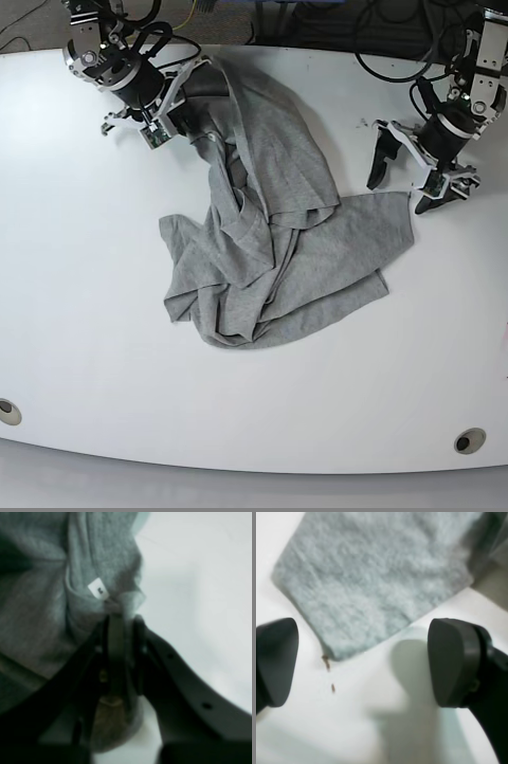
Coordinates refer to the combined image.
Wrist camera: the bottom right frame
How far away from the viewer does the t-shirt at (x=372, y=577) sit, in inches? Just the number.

5.1

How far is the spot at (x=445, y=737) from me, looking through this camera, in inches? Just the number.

4.2

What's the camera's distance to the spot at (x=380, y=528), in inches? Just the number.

5.1

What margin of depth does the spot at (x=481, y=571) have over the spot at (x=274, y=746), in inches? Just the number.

1.3

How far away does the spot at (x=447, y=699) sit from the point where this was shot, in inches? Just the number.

3.3

